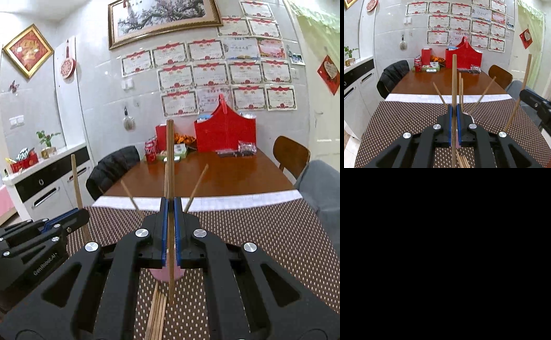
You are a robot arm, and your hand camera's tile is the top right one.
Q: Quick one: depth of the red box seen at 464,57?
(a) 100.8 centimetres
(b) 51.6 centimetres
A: a
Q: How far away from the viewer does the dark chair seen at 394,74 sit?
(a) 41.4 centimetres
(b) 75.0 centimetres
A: b
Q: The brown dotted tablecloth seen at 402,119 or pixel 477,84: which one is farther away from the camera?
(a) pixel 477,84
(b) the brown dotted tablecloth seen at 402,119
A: a
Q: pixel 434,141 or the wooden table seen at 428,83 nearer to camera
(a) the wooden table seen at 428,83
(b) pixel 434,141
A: b
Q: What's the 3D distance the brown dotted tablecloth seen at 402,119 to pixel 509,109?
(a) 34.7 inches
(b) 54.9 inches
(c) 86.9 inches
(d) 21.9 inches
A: d
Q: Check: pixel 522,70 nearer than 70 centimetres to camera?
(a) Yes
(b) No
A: b
